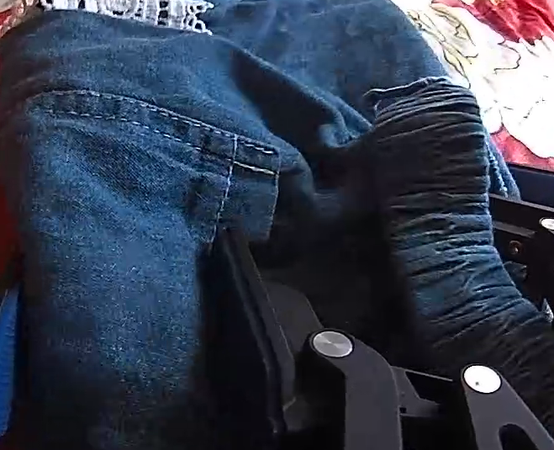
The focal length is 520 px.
the spot at pixel (x=347, y=60) range from camera	18.5 centimetres
dist the spot at pixel (x=314, y=443) to the spot at pixel (x=526, y=44)	31.2 centimetres
direct distance the spot at pixel (x=126, y=55)–the spot at pixel (x=80, y=43)	1.4 centimetres
